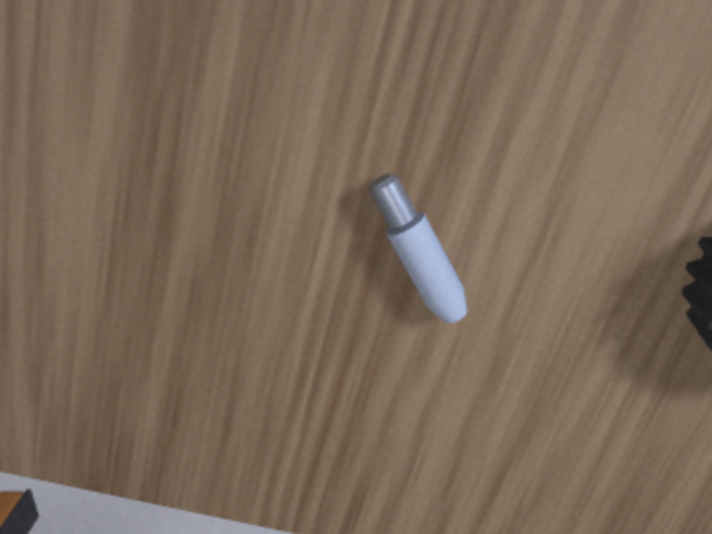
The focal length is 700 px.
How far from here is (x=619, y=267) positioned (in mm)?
195

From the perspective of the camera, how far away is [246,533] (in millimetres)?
248

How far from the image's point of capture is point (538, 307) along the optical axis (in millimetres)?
203

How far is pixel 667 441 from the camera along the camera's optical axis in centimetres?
21.9

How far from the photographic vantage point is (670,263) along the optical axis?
19.4 cm

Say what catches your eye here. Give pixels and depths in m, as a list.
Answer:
- plug [419,250]: 0.185 m

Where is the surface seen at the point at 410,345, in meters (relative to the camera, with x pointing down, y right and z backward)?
(0.024, 0.017, -0.211)

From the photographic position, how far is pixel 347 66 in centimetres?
17.8

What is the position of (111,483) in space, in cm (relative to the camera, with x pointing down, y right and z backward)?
(7.3, -8.2, -24.1)

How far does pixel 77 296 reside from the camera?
0.21m

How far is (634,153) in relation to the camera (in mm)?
182
